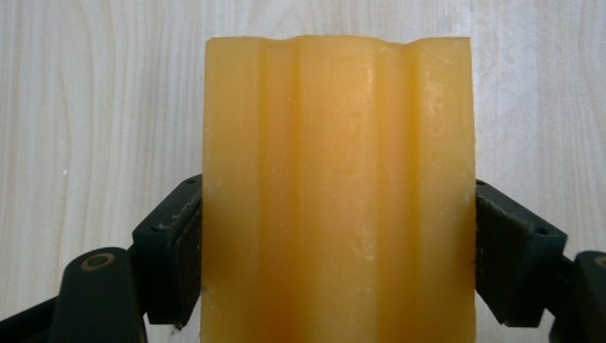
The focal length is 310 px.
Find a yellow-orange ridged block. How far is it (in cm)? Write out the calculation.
Pixel: (339, 187)
Opposite edges: (203, 190), (473, 190)
Size in the image = 473 - 203 = 270 px
True size ≈ 6.5 cm
Distance = focal length * true size / size in the image = 310 * 6.5 / 270 = 7.5 cm
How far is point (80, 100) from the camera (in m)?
0.184
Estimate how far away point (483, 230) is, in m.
0.076
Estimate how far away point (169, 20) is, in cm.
18.0
